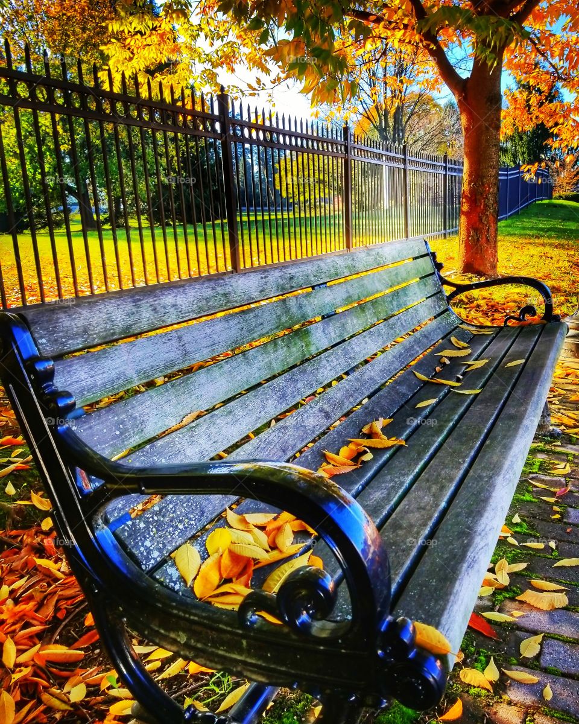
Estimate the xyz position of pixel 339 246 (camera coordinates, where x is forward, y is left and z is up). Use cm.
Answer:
(874, -84, 193)

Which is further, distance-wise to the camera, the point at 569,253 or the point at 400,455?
the point at 569,253

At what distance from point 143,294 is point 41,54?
22.4 meters

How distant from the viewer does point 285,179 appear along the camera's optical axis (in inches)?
276

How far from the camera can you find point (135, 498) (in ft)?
4.36

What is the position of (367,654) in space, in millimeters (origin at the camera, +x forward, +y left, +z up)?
(895, -134, -502)

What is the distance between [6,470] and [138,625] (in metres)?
1.84

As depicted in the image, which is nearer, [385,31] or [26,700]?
[26,700]

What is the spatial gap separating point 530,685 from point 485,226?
778 cm

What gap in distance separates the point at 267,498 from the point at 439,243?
46.7 ft

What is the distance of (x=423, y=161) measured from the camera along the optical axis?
12914 mm

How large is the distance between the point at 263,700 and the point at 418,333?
7.65 feet

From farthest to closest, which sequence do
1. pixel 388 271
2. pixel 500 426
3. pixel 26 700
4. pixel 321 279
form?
pixel 388 271 → pixel 321 279 → pixel 500 426 → pixel 26 700

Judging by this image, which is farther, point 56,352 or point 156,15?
point 156,15

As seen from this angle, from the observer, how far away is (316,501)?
854mm

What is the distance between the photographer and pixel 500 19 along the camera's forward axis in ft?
19.4

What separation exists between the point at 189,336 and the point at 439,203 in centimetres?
1451

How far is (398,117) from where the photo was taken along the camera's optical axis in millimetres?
29906

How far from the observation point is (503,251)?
12531 millimetres

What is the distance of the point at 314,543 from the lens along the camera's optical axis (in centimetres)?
141

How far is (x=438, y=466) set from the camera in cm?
175

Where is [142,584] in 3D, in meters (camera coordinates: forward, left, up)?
(1.16, 0.33, -0.49)

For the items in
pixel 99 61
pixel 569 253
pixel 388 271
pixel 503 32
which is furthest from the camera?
pixel 99 61
